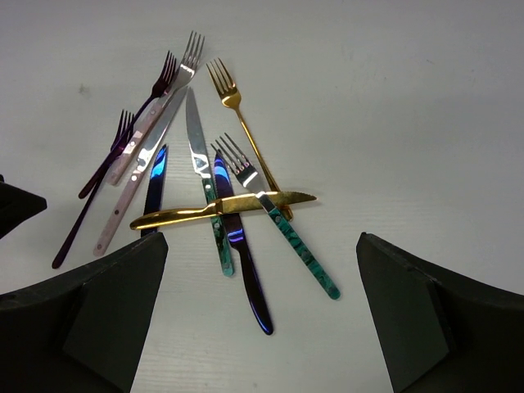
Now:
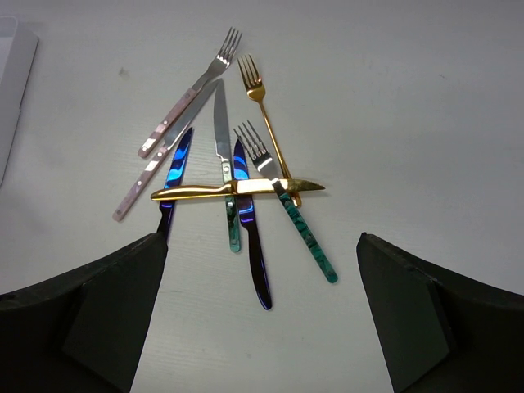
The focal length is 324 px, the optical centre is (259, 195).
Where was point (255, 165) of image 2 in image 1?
[239, 180]
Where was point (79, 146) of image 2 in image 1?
[45, 177]
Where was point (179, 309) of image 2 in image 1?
[176, 343]
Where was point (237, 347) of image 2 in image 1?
[242, 377]
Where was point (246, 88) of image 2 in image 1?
[220, 96]
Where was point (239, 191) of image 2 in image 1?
[225, 210]
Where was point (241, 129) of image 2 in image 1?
[218, 143]
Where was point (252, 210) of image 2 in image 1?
[241, 228]
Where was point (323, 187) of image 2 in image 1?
[315, 197]
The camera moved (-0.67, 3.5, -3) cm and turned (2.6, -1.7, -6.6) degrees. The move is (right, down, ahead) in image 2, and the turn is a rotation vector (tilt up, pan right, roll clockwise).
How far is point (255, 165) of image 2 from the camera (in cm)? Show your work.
Same point in image 1: (239, 180)
Lens distortion: small
Without the rotation = (239, 180) rotated by (-2.6, 1.7, 6.6) degrees = (250, 193)
Parallax in y = 193 - 165 = 28 px
Pixels from centre = 193 - 195 = -2 px
Depth = (focal length × move down - pixels from centre × move ahead) / parallax = (324 × 3.5 - (-2) × (-3)) / 28 = (1134 - 6) / 28 = 1128 / 28 = 40.3 cm
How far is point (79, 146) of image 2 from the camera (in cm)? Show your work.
Same point in image 1: (45, 177)
Lens distortion: small
Without the rotation = (45, 177) rotated by (-2.6, 1.7, 6.6) degrees = (62, 169)
Parallax in y = 169 - 146 = 23 px
Pixels from centre = 169 - 195 = -26 px
Depth = (focal length × move down - pixels from centre × move ahead) / parallax = (324 × 3.5 - (-26) × (-3)) / 23 = (1134 - 78) / 23 = 1056 / 23 = 45.9 cm
